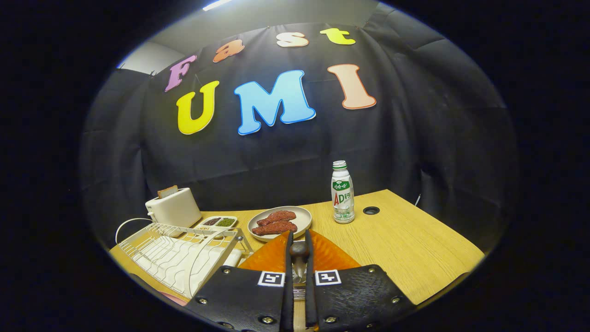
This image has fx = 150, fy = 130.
Measured in 3D, the distance from the surface at 362,131 to the surface at 396,260 is 55.7 centimeters.
A straight line from the surface at 214,186 to the surface at 285,221 would be 41.2 centimeters long.
The depth of the surface at 199,91 is 57.1 centimeters.
The z-distance from the camera to the surface at 396,260 is 20.0 centimeters.
Judging by eye, the surface at 362,131 is 58.3 centimeters from the camera.
The distance of the surface at 315,81 from the surface at 225,86 is about 44.1 centimeters.
The estimated depth of the surface at 285,221 from the camera is 45.4 centimeters.
